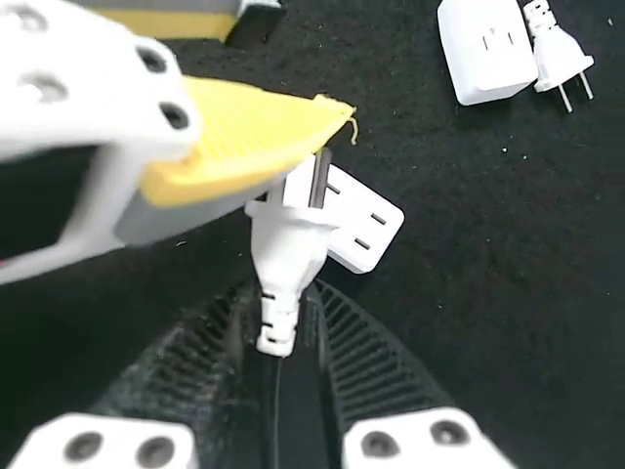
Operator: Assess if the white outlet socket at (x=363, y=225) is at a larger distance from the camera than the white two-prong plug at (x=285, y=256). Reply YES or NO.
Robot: YES.
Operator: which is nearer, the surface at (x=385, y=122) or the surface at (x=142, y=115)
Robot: The surface at (x=142, y=115).
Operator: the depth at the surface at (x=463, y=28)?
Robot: 7.4 inches.
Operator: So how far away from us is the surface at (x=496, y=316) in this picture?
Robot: 7.5 inches.
